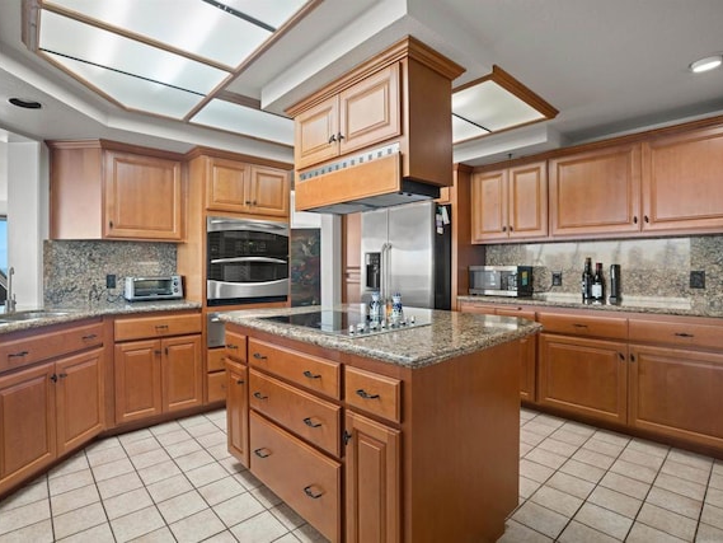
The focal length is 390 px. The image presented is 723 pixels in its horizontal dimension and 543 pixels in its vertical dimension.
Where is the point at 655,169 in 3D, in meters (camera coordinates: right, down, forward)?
(2.20, -0.76, 2.96)

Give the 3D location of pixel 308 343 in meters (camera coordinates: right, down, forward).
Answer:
(-0.24, 0.32, 1.72)

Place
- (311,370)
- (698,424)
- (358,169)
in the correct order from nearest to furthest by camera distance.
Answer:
(311,370) → (358,169) → (698,424)

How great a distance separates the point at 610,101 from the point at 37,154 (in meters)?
4.31

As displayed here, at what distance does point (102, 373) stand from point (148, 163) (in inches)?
68.7

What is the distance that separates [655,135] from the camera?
2.95 metres

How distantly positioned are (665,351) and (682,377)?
0.59 ft

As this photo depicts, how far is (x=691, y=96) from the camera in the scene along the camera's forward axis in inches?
109

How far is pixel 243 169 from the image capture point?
136 inches

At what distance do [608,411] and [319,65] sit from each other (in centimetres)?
307

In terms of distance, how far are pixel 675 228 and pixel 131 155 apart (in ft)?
14.0

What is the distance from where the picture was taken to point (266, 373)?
202 cm

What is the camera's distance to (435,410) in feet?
4.54

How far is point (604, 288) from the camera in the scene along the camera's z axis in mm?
3442

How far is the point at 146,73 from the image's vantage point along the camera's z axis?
2252mm

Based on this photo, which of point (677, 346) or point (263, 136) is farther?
point (263, 136)

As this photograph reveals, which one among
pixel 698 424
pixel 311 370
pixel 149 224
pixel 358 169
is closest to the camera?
pixel 311 370

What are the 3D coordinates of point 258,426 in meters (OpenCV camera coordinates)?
(-0.55, 0.83, 2.07)

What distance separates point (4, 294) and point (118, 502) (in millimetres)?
2762

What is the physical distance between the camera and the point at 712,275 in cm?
297

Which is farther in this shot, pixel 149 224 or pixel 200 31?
pixel 149 224

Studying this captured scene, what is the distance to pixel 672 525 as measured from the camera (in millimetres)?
1870

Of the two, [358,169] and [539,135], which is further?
[539,135]
